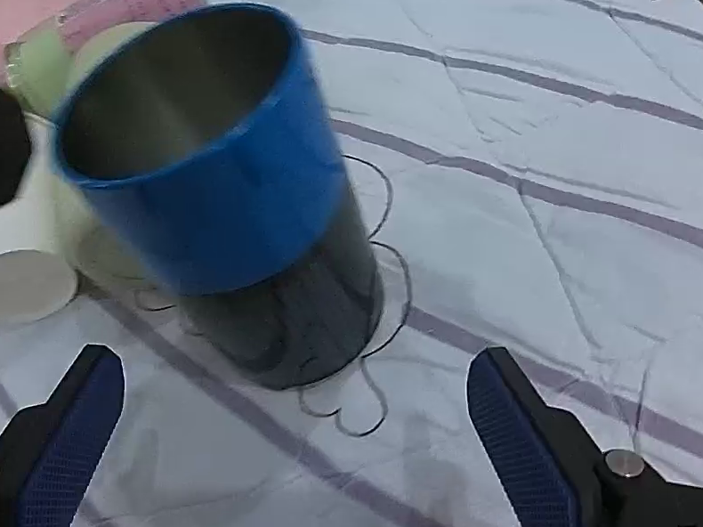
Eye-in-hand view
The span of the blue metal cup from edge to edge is 55 millimetres.
